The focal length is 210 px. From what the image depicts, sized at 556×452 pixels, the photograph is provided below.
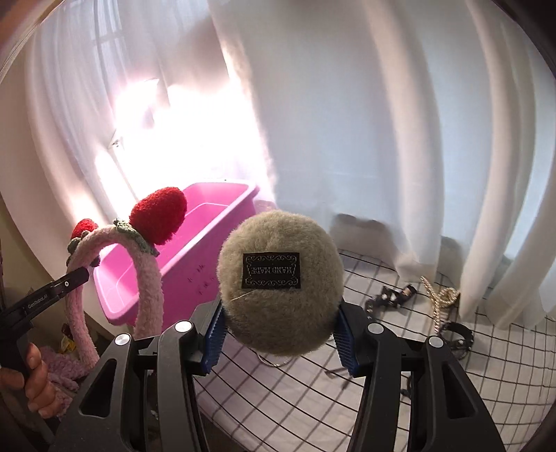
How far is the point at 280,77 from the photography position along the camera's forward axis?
24.3 cm

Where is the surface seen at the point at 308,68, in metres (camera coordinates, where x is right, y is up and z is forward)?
(0.043, 0.249, 0.244)

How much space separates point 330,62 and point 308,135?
0.421 ft

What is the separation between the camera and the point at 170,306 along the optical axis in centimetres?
29.9

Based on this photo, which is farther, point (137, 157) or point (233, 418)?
point (137, 157)

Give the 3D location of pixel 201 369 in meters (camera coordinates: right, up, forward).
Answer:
(-0.027, -0.047, 0.061)

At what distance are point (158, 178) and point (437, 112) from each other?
2.442 feet

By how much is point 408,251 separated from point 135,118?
30.31 inches

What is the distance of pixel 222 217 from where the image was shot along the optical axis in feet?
1.099

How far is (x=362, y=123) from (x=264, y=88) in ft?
0.513

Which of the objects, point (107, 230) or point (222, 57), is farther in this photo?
point (222, 57)

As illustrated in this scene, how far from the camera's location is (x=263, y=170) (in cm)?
34.9

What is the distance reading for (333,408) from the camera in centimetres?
23.5

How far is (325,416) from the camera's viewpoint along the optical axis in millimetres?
227

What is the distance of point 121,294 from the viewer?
14.31 inches

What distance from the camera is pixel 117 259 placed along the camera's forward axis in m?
0.393

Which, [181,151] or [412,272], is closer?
[412,272]
